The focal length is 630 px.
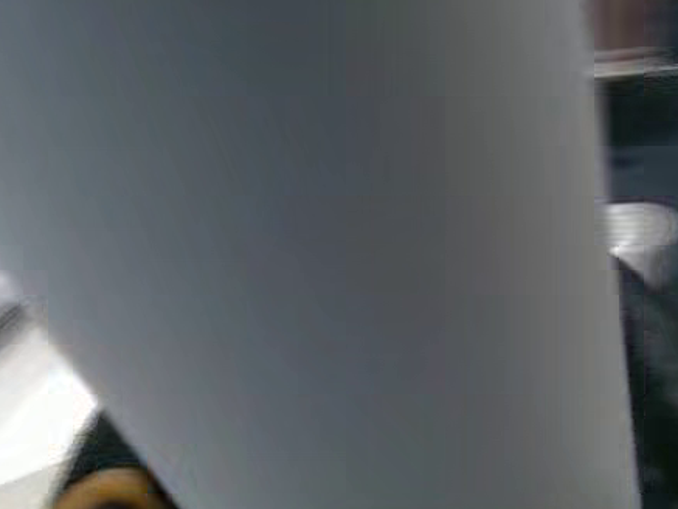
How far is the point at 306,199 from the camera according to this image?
0.04 m

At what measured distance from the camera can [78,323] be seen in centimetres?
5.1

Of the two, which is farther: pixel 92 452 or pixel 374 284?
pixel 92 452

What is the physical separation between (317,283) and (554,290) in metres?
0.02

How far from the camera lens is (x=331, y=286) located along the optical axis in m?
0.04

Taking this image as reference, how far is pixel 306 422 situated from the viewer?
0.173 ft

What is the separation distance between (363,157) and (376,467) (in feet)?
0.10

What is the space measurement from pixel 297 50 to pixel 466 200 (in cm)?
1.5

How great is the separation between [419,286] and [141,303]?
0.069ft

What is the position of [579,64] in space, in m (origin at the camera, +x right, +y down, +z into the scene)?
(0.018, -0.014, 0.046)

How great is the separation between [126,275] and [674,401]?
5.3 centimetres

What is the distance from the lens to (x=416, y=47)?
0.124 feet

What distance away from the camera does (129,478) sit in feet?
0.22

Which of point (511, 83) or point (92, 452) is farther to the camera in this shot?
point (92, 452)

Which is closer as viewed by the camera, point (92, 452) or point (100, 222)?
point (100, 222)

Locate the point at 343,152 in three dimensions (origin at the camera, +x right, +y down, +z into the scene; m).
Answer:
(0.000, -0.007, 0.040)

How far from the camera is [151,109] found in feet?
0.13

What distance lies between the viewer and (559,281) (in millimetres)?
50

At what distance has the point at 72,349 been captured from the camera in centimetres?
5.6

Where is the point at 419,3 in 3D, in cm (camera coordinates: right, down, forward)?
(0.5, -1.5, 3.6)
